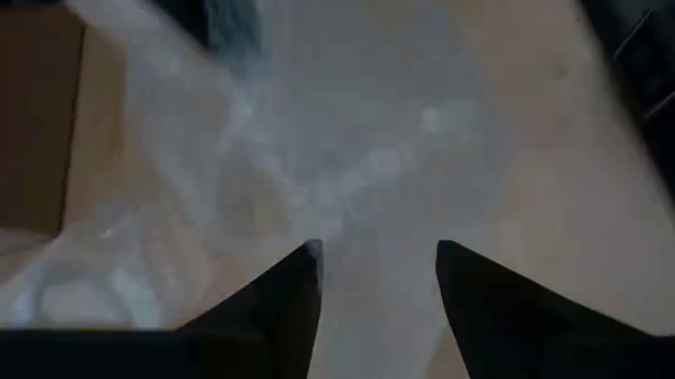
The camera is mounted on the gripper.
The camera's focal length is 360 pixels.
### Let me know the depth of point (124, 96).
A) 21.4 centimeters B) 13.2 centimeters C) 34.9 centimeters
C)

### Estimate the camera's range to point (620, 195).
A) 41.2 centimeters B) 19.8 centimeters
B)

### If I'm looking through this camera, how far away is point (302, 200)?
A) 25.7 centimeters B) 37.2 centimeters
A)

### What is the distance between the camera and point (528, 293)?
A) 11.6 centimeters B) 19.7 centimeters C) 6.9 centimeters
C)

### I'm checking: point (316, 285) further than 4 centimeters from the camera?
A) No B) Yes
B)

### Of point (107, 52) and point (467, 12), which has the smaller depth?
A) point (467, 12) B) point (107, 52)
A)

